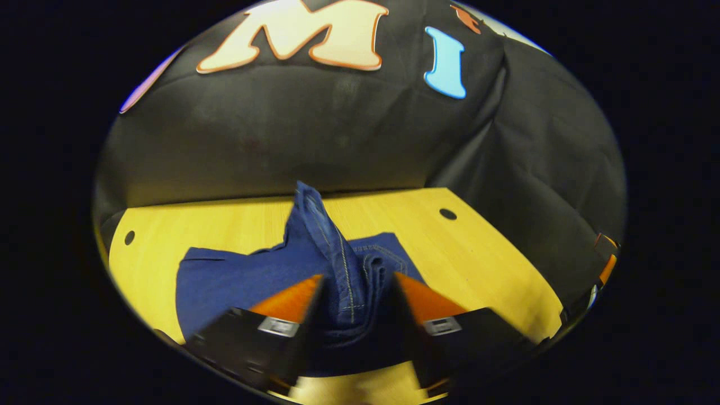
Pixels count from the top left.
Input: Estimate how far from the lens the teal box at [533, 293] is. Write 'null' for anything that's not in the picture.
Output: null
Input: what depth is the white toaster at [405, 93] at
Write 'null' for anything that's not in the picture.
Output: null
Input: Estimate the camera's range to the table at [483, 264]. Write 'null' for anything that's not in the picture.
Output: 284 mm
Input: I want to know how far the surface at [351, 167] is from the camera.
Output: 373 mm
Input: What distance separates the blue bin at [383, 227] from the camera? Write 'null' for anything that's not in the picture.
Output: null
